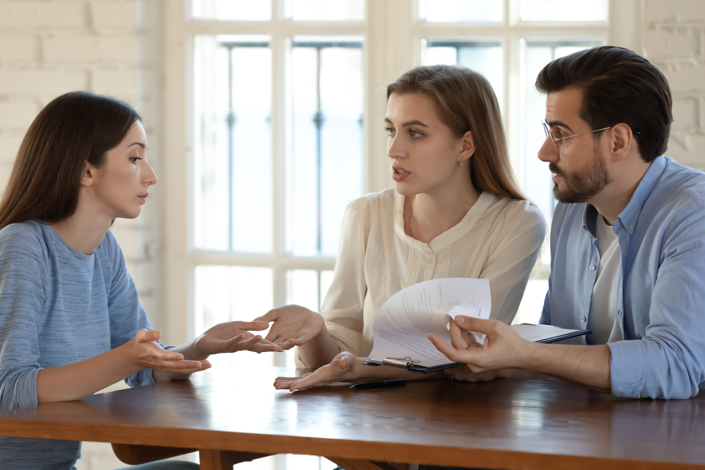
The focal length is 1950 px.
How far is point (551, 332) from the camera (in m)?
3.188
